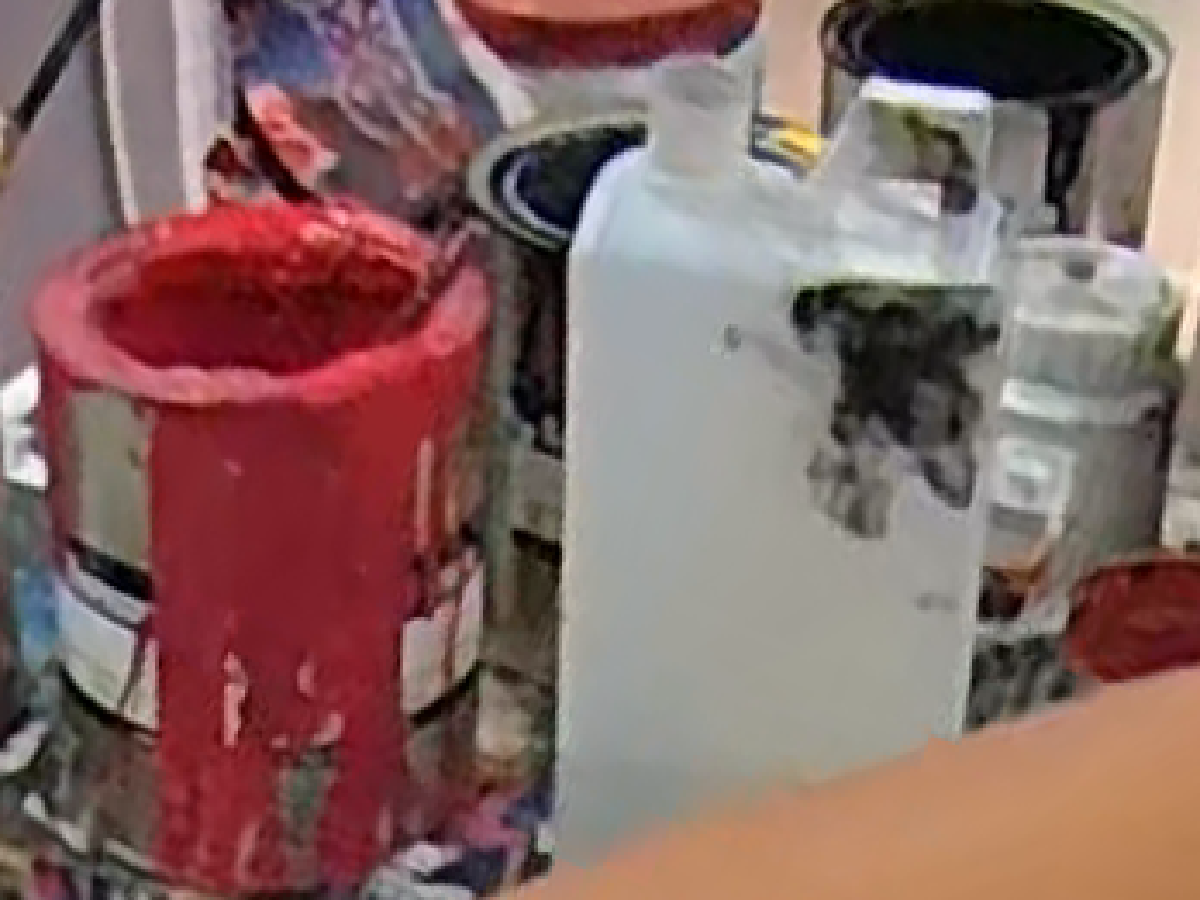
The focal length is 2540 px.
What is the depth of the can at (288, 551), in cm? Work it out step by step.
Endpoints: (262, 200), (262, 899)
Real size: about 17.9 cm
Size in the image = 899 - 200 = 699 px
Distance = focal length * real size / size in the image = 2540 * 17.9 / 699 = 65.0 cm
